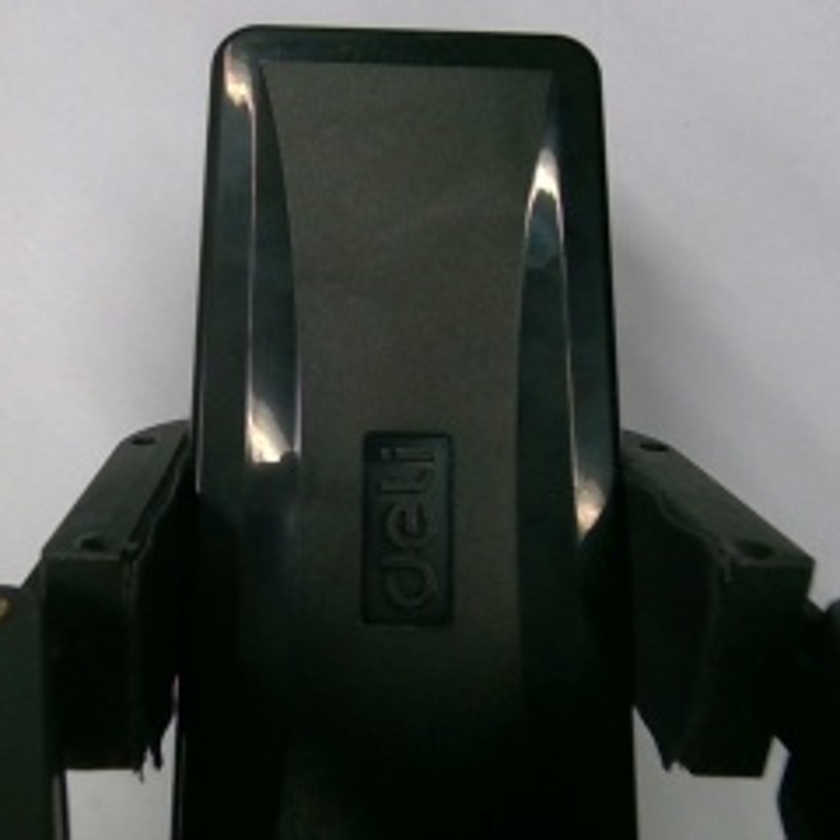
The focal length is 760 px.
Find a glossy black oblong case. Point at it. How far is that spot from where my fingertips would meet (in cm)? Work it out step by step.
Where the fingertips would meet: pixel (370, 464), depth ≈ 11.2 cm
Glossy black oblong case: pixel (407, 691), depth ≈ 7.2 cm
Forward = object depth − fingertip depth = 7.2 − 11.2 = -4.0 cm
Right of the fingertips ≈ 0.0 cm
Down from the fingertips ≈ 1.9 cm
Total distance = √(forward² + right² + down²) = √((-4.0)² + 0.0² + 1.9²) = 4.4 cm
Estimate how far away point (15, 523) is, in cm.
13.4
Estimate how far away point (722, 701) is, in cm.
6.4
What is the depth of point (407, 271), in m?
0.080
